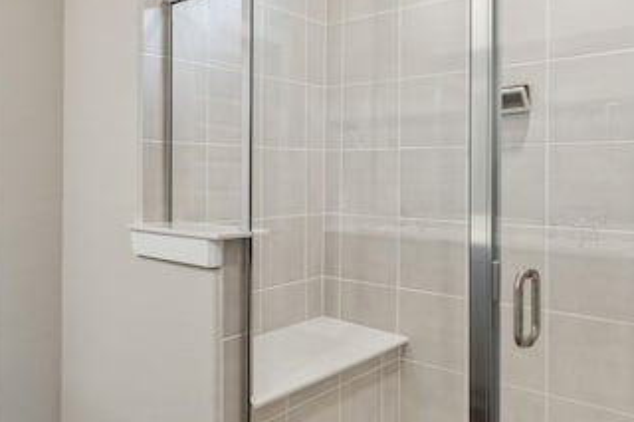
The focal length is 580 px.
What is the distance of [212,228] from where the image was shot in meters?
1.92

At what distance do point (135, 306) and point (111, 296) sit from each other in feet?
0.50

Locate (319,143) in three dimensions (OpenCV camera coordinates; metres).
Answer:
(0.00, -0.23, 1.98)

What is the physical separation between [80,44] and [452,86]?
1.42 m

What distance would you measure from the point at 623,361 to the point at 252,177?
1330 millimetres

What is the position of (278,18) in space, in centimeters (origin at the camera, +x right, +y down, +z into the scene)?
(-13, -65, 192)

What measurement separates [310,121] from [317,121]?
0.09ft

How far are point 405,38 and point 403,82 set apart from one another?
146mm

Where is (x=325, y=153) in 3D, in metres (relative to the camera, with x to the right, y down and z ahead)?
(0.02, -0.20, 1.98)

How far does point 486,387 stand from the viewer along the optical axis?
1442 millimetres

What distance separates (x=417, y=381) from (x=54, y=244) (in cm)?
149

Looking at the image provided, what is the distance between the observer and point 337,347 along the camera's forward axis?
2.12 metres

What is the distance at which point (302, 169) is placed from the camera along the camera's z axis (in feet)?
6.49

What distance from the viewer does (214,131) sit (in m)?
2.02

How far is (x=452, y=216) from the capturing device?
178cm

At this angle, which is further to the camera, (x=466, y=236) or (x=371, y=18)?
(x=371, y=18)

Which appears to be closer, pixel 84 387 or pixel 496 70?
pixel 496 70

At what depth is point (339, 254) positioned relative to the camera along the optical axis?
2064 millimetres

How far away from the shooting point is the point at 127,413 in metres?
2.06

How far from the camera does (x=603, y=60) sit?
6.14 feet
